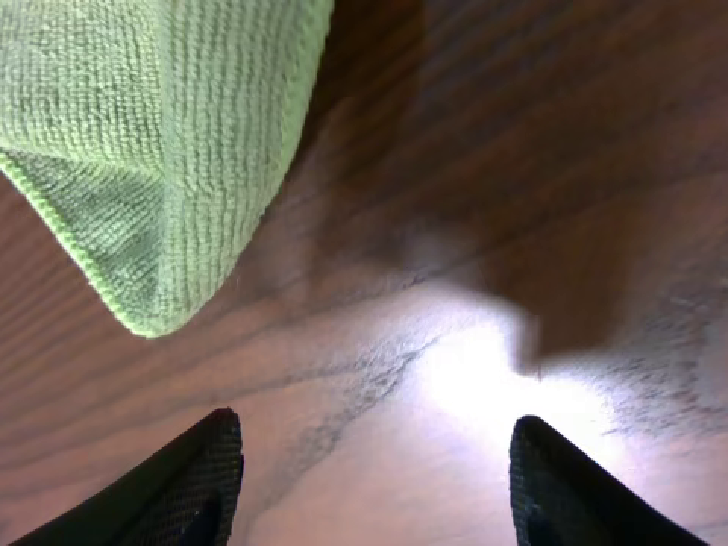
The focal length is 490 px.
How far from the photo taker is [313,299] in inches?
4.48

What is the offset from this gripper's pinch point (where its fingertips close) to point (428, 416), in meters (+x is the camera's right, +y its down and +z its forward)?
(0.013, -0.001, 0.021)

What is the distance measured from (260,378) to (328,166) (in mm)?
58

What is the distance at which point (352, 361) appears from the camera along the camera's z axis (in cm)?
11.7

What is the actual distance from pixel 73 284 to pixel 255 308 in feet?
0.18

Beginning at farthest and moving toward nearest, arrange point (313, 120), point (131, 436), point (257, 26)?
point (131, 436) > point (313, 120) > point (257, 26)

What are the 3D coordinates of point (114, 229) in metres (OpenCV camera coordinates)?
(-0.056, -0.010, 0.111)

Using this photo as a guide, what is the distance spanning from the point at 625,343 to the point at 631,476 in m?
0.03

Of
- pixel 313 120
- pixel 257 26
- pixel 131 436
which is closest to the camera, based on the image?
pixel 257 26

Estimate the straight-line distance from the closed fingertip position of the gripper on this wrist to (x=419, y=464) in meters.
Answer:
0.03

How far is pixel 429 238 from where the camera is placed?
3.96 inches

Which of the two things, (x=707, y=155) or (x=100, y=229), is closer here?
(x=707, y=155)

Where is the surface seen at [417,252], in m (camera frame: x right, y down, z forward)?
(0.011, -0.004, 0.103)

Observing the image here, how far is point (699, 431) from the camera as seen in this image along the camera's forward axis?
3.85 inches

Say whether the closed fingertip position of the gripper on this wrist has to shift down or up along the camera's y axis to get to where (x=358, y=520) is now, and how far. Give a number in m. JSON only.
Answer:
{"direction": "down", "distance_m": 0.033}

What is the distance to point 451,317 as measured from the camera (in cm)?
10.5

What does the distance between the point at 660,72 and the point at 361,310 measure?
0.07m

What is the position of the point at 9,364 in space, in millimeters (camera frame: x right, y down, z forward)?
(-110, 29, 155)

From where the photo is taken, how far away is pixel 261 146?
3.30 inches

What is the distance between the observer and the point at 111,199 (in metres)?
0.11

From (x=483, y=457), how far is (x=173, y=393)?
0.277 ft

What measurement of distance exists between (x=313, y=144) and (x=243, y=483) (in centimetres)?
9.9

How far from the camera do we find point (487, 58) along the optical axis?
8.6cm

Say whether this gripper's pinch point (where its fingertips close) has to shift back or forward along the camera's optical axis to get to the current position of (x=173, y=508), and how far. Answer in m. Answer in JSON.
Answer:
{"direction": "back", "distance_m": 0.029}

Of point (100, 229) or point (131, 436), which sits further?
point (131, 436)

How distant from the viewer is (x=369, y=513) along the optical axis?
13.2 centimetres

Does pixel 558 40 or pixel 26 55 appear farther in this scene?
pixel 26 55
